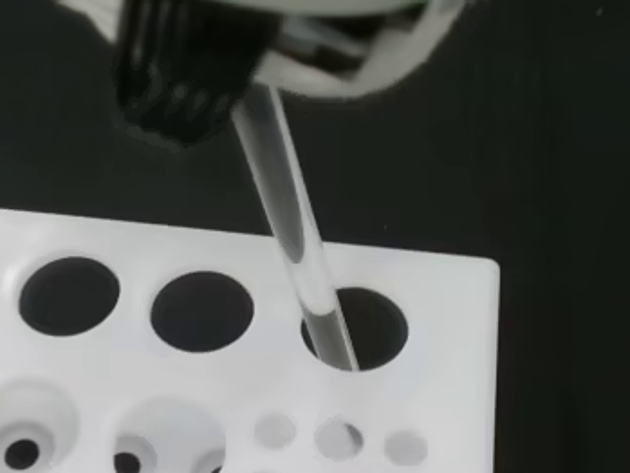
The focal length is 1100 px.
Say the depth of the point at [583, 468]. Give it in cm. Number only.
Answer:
30.0
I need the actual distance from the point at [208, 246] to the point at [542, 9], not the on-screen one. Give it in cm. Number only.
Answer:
22.2
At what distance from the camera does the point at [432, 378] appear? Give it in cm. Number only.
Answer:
21.7
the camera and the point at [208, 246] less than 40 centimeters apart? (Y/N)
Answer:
Y.
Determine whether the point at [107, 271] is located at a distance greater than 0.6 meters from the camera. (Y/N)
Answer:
N.
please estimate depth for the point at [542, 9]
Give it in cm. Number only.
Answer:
41.2
